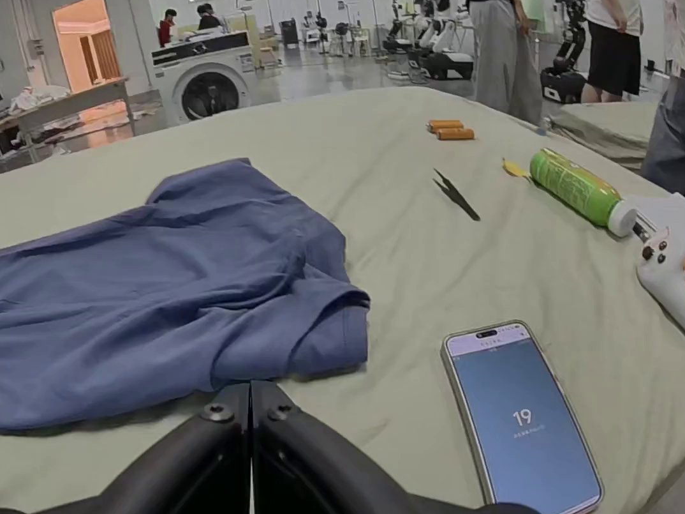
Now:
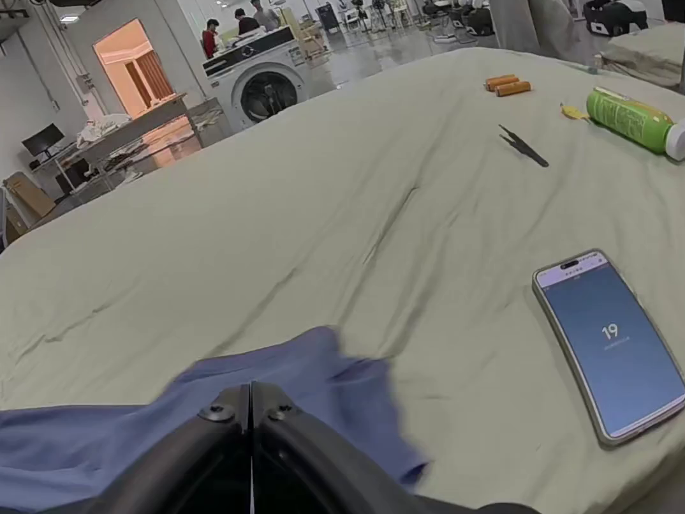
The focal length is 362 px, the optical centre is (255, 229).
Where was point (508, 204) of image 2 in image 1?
[429, 253]
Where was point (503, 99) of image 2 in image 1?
[443, 143]
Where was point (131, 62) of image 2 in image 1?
[86, 37]
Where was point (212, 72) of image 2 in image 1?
[159, 62]
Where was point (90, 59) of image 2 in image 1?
[46, 25]
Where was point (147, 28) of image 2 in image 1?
[109, 5]
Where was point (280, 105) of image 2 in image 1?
[220, 108]
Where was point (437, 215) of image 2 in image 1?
[351, 252]
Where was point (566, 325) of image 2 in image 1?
[472, 402]
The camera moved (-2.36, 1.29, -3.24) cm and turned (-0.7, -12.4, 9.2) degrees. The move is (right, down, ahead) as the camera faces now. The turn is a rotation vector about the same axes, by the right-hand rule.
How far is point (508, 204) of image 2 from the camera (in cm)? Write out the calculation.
Same point in image 1: (429, 253)
Lens distortion: too large to triangulate
Depth by eye ~ 32.3 cm
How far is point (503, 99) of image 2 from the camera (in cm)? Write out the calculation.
Same point in image 1: (443, 143)
Lens distortion: too large to triangulate
Depth by eye ~ 54.5 cm
